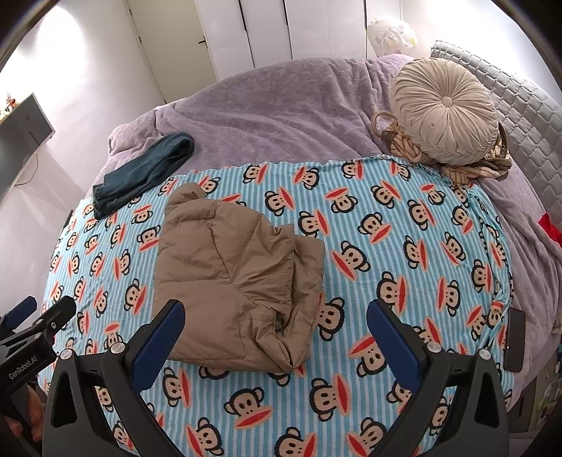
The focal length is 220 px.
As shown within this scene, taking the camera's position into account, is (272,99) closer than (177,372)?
No

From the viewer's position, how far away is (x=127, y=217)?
56.0 cm

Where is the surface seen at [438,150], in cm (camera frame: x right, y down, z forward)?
(46.1, -25.1, 44.0)

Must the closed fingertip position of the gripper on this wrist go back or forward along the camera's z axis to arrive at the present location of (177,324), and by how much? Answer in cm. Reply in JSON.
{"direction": "back", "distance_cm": 2.8}

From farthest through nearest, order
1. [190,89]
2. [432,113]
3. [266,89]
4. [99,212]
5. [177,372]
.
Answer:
[190,89], [266,89], [99,212], [432,113], [177,372]

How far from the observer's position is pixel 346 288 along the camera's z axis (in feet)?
1.279

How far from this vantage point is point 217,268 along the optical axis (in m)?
0.327

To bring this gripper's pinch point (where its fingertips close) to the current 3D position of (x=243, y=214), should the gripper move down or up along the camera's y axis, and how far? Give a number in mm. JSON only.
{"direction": "up", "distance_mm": 80}

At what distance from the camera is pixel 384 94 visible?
633mm

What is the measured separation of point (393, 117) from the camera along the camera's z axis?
1.932ft

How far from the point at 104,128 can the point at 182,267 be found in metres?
2.079

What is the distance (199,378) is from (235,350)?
156mm

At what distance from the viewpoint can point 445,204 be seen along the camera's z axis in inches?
17.58

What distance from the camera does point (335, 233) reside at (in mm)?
466

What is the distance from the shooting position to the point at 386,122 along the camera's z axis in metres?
0.615

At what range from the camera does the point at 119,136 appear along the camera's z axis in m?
0.790

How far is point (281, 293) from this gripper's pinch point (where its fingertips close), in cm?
19.5

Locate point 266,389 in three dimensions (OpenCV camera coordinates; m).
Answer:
(-0.015, 0.258, 0.307)

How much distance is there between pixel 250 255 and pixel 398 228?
0.345 metres

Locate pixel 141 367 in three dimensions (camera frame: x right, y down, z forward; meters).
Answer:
(-0.052, 0.050, 0.061)

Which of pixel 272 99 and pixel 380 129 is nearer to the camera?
pixel 380 129

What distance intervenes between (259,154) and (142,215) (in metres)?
0.411

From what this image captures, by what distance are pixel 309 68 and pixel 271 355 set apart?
3.029 feet

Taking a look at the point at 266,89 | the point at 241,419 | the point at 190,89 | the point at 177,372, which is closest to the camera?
the point at 241,419

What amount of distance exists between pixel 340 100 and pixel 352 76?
141mm

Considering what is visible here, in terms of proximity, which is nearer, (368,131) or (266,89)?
(368,131)

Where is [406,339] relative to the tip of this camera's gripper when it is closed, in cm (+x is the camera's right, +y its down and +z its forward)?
(5.3, 0.4, -6.0)
